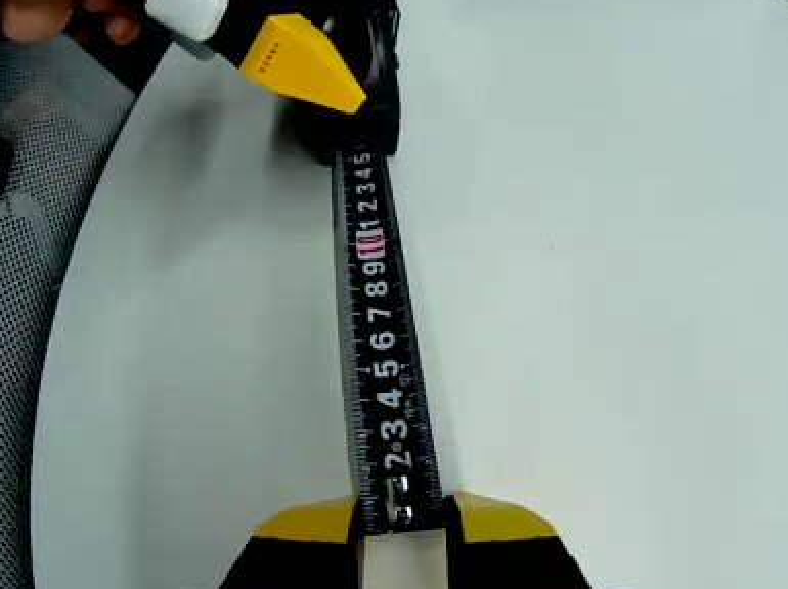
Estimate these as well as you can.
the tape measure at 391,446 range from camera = 4.9in.
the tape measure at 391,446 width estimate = 0.9in.
